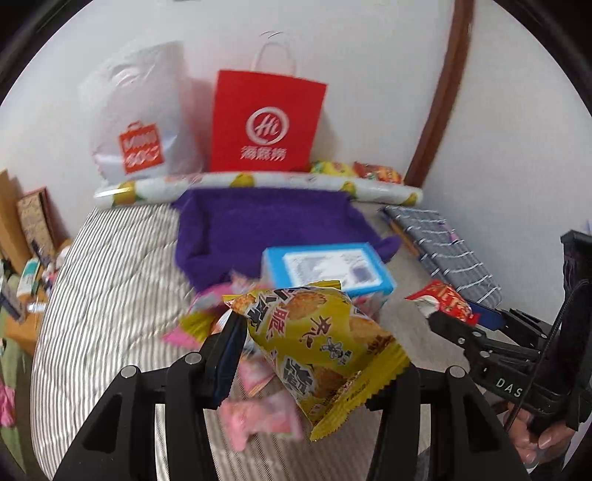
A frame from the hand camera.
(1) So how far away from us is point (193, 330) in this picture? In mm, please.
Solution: 177 millimeters.
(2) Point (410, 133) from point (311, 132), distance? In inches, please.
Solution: 17.3 inches.
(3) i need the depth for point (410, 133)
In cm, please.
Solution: 62.8 centimeters.
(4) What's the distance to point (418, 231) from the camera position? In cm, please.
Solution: 45.3 centimeters.
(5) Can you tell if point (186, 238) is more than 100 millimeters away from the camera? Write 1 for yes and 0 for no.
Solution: 1
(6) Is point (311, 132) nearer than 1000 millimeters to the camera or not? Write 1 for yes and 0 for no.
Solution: 1
